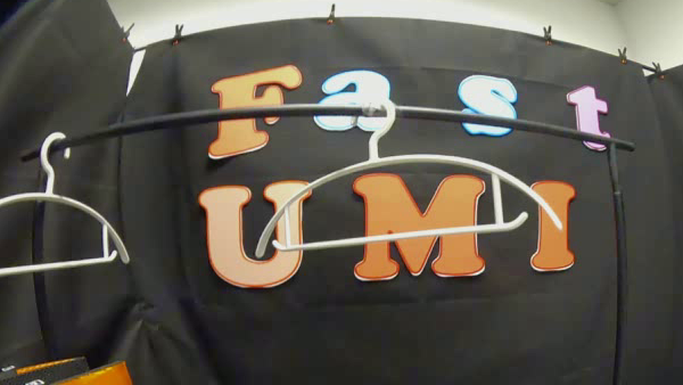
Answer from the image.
[request] From the camera's point of view, which is nearer: point column 457, row 349 or point column 586, row 183?
[reply] point column 457, row 349
[request] quick q: point column 290, row 54 farther from cam than point column 387, row 275?
[reply] Yep
[request] Depth estimate for point column 370, row 49, please. (Unit: millimeters) A rough figure will do. Just the number.
[reply] 1191
[request] Has point column 649, row 333 got more than 440 millimetres of space between it and the camera?
[reply] Yep
[request] Between point column 586, row 183 and point column 457, row 349, what's the distance, in millimeters? A rough figure will do. Just the number.
[reply] 797
